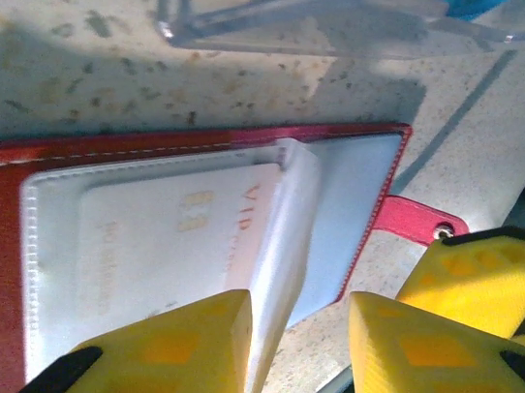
If this photo were placed immediately to the right of another photo, would the card holder @ (5, 231) be closer to the join than to this photo's outer edge?

Yes.

After exchanging the two side halves of this picture, would the right half contain the part of the card holder @ (5, 231)?

Yes.

